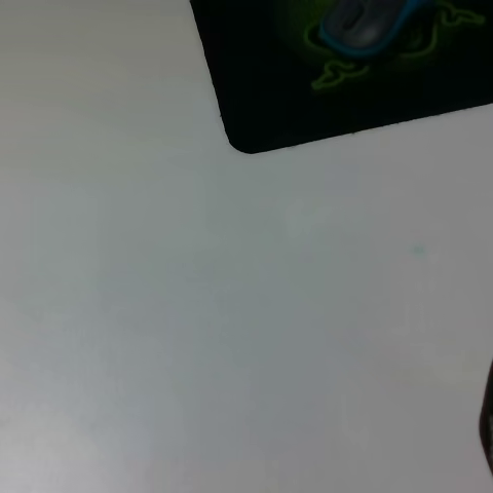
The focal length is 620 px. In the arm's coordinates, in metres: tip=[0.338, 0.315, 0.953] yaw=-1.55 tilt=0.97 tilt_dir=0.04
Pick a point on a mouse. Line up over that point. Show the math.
Mouse: at (358, 28)
Going straight down, the gripper lands: below the image
Offset right in the image ≈ 0.114 m
Offset up in the image ≈ 0.356 m
Image right, in the arm's axes = (cos(yaw), sin(yaw)) = (cos(-1.55), sin(-1.55)) = (0.021, -1.000)
Image up, in the arm's axes = (-sin(yaw), cos(yaw)) = (1.000, 0.021)
Move = offset right · image right + offset up · image up = 0.114 · (0.021, -1.000) + 0.356 · (1.000, 0.021) = (0.358, -0.107) m
New position = tip + move = (0.338, 0.315) + (0.358, -0.107) = (0.696, 0.208) m
Length of the move = √(0.358² + (-0.107)²) = 0.374 m
Lined up already (within 0.02 m)? 0.374 ≥ 0.02, so no
